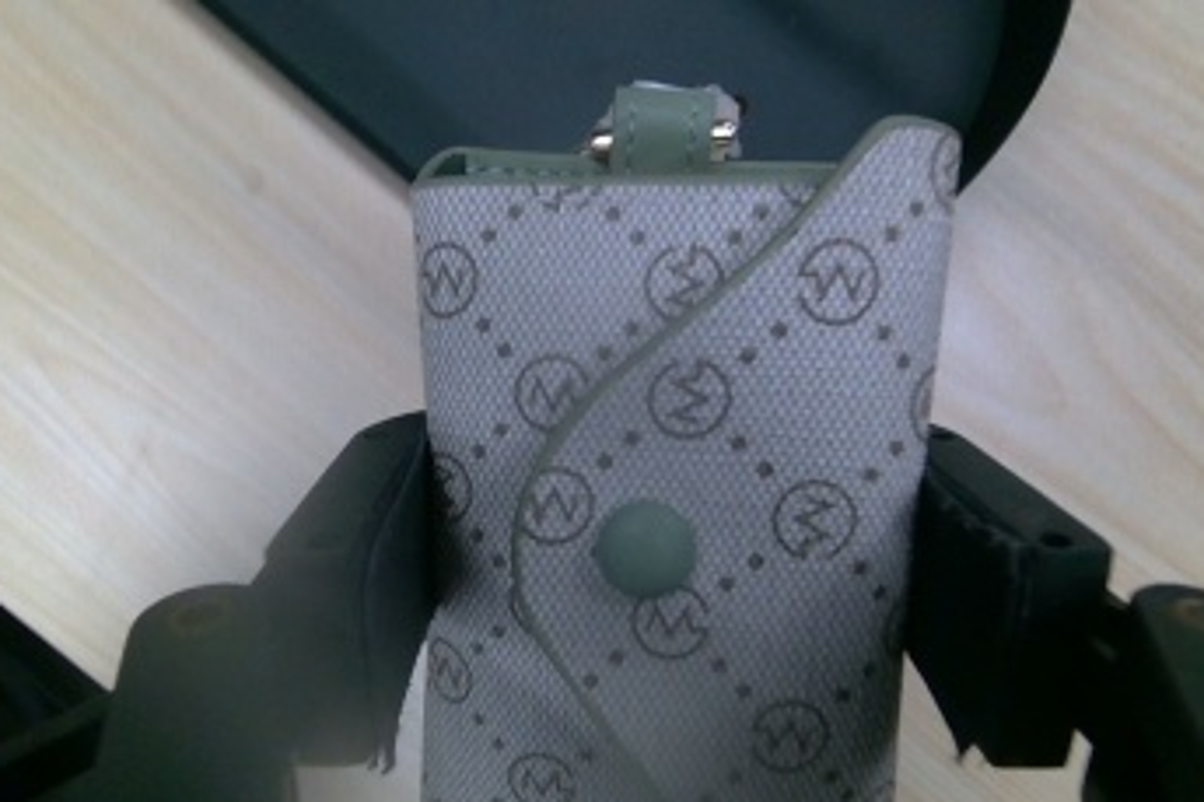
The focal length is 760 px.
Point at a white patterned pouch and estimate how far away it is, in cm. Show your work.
Position in the image: (680, 302)
Endpoints: (435, 464), (922, 464)
Size in pixels = 922 − 435 = 487 px
Real size ≈ 5.2 cm
Distance from the camera = focal length × real size ÷ size in pixels = 760 × 5.2 ÷ 487 = 8.1 cm
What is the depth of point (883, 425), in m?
0.076
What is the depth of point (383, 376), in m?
0.209
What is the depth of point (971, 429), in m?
0.198
